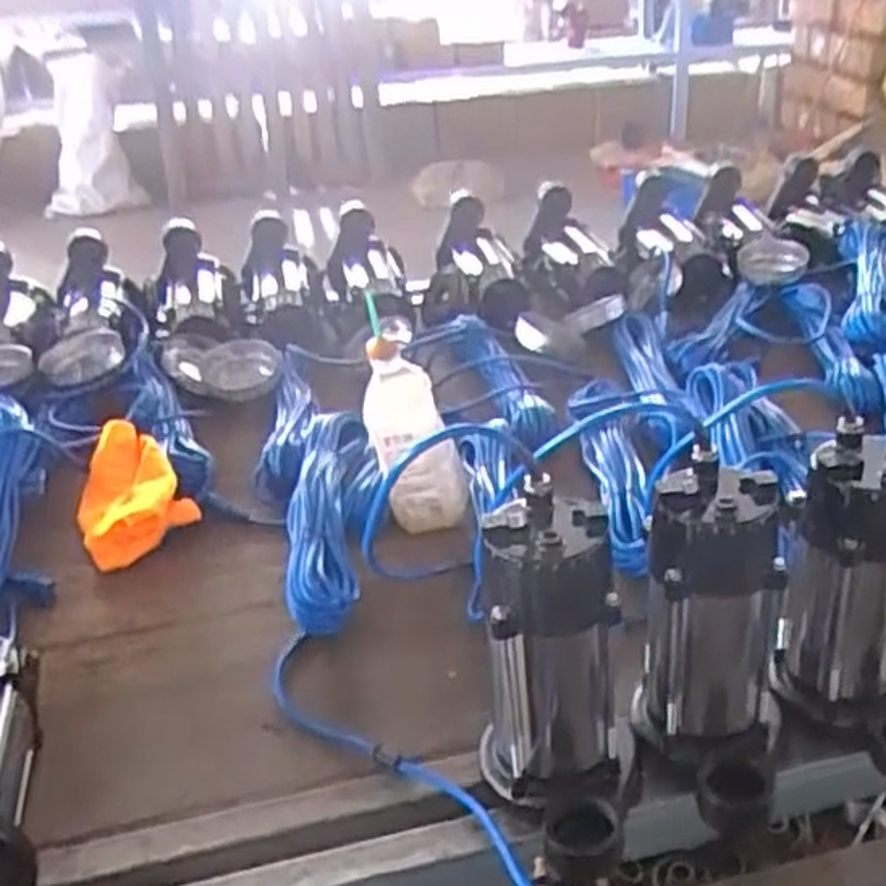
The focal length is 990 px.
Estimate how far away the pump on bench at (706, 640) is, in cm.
72.0
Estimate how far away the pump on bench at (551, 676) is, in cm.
69.1
